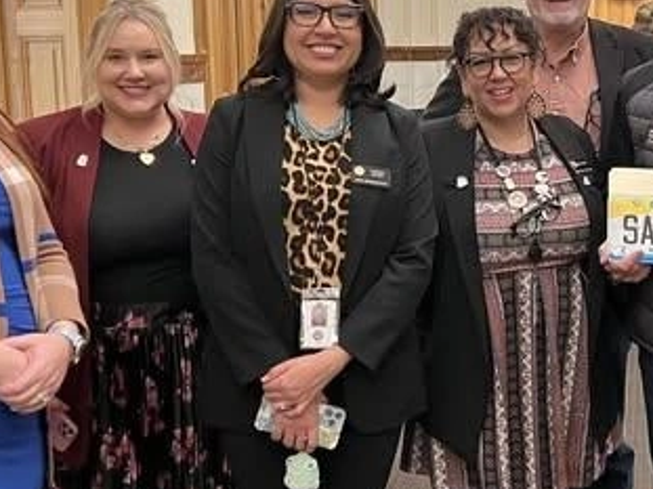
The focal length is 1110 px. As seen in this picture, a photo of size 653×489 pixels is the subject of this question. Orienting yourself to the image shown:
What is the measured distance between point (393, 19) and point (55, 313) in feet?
27.2

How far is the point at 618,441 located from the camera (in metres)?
2.46

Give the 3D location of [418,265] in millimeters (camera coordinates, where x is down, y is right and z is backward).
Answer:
(39, 172, -2066)

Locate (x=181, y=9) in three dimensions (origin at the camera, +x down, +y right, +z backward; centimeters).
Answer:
(-109, -66, -524)

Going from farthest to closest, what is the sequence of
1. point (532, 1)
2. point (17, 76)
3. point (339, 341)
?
1. point (17, 76)
2. point (532, 1)
3. point (339, 341)

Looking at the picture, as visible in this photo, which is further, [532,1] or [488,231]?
[532,1]

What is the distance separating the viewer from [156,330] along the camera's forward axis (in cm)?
221

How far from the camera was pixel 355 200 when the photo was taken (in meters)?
2.05

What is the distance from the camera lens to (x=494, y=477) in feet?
7.37

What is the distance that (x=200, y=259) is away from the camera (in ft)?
6.81

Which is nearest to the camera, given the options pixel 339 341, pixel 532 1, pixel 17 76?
pixel 339 341

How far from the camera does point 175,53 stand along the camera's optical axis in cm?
235

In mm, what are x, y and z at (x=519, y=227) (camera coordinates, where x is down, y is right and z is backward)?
(-33, 382, -2173)

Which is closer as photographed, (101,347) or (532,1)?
(101,347)

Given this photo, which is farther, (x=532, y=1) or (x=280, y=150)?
(x=532, y=1)

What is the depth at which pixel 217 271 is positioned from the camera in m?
2.06

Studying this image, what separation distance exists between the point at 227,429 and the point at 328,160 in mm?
528

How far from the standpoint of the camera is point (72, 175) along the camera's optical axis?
219cm

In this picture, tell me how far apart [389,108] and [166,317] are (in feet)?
1.94

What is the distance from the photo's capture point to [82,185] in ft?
7.15

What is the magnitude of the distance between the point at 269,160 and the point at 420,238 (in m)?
0.31

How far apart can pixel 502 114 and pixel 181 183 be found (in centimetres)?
64

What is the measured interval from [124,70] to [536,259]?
89cm
